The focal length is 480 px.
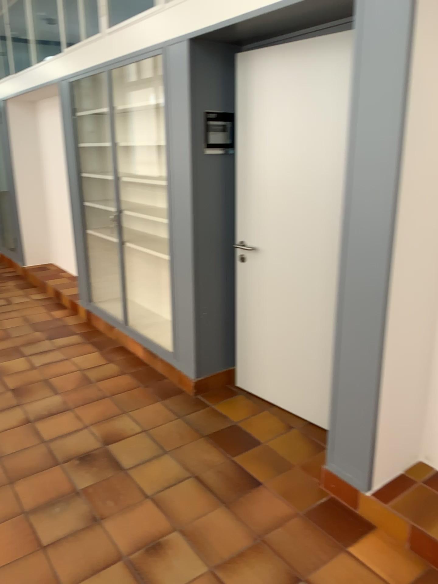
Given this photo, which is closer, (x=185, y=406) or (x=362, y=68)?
(x=362, y=68)

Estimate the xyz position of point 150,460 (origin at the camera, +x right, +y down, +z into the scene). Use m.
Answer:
(-0.35, 0.92, 2.54)

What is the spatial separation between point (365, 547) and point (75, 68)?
11.8 ft

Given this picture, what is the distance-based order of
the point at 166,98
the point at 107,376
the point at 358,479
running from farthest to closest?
the point at 107,376
the point at 166,98
the point at 358,479

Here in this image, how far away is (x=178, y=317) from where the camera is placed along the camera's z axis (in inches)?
126

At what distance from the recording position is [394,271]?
1.96 meters

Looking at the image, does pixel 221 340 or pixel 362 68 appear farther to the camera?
pixel 221 340

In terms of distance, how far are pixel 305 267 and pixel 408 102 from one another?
1061mm

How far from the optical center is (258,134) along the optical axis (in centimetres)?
273

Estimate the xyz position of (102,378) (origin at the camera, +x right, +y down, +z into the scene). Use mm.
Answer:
(-822, 663, 3441)

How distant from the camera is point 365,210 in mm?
1864

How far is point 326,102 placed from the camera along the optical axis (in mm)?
2371

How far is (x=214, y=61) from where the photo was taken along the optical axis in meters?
2.75

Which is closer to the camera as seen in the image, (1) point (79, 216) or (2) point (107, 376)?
(2) point (107, 376)

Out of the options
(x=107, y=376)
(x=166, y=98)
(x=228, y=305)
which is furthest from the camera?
(x=107, y=376)

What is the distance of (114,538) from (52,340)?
2423 mm

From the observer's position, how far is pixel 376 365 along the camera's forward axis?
2014 mm

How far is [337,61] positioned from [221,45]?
75cm

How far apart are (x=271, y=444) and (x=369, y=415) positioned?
744 millimetres

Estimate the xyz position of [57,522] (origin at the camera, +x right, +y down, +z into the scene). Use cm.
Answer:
(-70, 103, 211)

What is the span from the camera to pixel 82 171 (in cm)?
452

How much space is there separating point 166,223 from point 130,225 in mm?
1300

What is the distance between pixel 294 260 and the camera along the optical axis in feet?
8.91
